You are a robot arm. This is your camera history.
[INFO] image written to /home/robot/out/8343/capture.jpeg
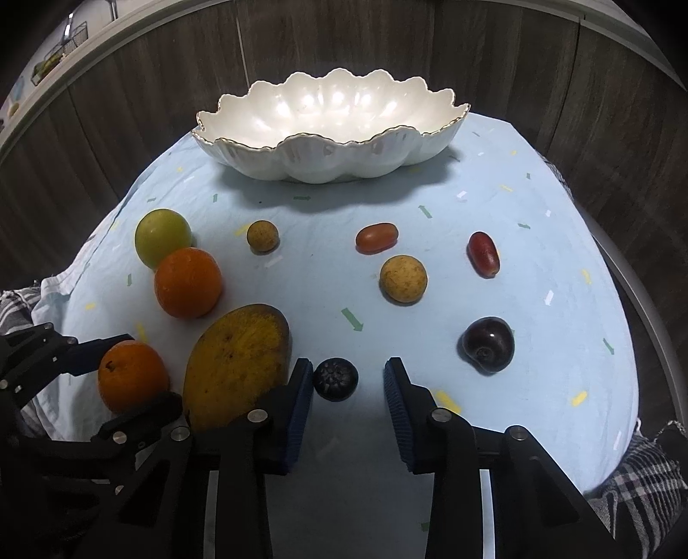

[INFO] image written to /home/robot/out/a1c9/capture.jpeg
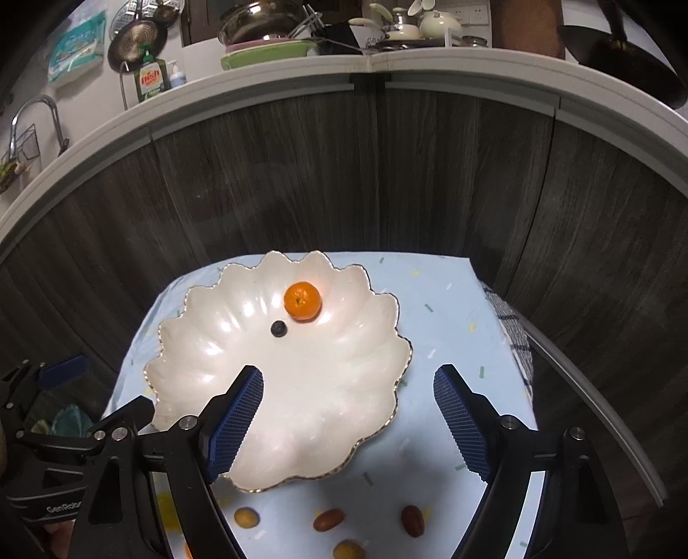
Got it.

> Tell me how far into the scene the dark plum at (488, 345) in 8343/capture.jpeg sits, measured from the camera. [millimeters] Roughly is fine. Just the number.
116
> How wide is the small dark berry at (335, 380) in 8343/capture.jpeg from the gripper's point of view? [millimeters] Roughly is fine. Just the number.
21
